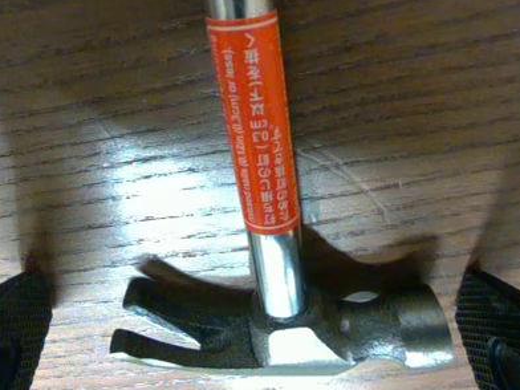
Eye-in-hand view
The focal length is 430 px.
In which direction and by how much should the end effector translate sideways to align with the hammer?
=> 0.7 centimetres right
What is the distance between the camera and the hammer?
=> around 8.4 centimetres
